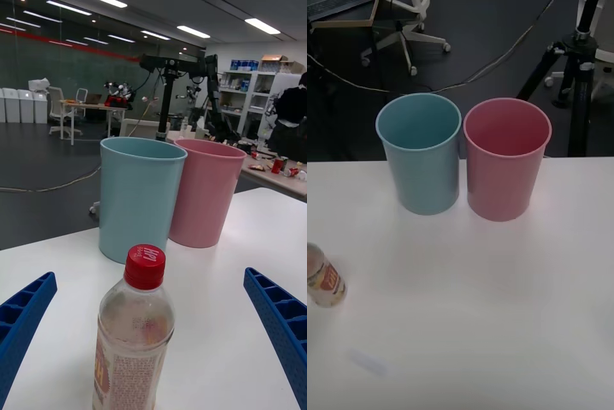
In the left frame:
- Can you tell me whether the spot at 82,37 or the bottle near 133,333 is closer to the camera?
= bottle near 133,333
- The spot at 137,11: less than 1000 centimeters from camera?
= yep
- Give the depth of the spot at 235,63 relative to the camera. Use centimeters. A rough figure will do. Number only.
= 711
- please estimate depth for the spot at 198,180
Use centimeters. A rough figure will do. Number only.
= 52
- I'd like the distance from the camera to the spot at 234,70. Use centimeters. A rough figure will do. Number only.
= 703
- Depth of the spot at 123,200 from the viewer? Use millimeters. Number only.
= 440
